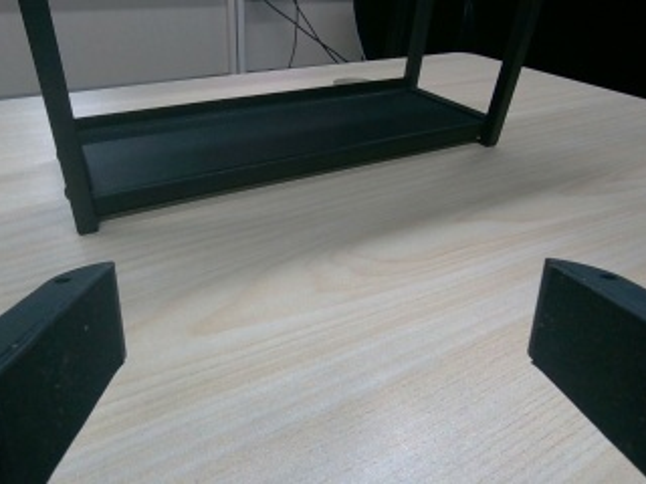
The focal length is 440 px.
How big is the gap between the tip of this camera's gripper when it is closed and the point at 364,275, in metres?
0.065

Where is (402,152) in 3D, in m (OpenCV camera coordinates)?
(0.048, -0.055, 0.271)

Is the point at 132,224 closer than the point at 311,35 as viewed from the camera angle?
Yes

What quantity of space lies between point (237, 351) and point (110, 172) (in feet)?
0.430

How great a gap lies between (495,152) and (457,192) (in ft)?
0.227

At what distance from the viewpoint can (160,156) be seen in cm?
23.5

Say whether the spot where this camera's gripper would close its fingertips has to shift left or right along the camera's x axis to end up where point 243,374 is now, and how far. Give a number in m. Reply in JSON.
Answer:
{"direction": "left", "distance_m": 0.026}

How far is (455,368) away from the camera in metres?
0.142

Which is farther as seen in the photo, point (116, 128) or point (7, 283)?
point (116, 128)

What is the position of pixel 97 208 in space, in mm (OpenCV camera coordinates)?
(-100, -15, 187)

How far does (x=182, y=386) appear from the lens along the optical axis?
0.418ft

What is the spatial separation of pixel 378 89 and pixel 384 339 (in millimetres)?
242

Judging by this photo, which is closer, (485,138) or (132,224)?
(132,224)

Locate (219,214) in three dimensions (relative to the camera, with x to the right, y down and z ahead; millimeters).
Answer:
(-50, -13, 206)

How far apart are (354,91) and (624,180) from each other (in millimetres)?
182

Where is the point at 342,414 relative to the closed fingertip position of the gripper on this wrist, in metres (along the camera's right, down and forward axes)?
(0.004, 0.041, 0.011)

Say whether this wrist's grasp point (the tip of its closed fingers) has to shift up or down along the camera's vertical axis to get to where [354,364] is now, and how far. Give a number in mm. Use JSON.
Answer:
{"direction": "down", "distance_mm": 31}

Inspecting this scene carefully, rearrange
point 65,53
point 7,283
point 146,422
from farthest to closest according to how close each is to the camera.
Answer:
point 65,53
point 7,283
point 146,422

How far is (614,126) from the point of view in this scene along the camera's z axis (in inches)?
13.53

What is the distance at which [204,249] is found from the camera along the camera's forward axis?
183 mm

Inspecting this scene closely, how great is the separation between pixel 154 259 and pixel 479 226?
0.486ft

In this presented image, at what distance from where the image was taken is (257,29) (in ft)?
4.412

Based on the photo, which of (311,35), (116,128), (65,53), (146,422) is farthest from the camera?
(311,35)

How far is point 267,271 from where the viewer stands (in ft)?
0.572

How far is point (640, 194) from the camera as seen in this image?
252 millimetres

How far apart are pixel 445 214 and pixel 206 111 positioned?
168mm

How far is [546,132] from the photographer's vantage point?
1.067 feet
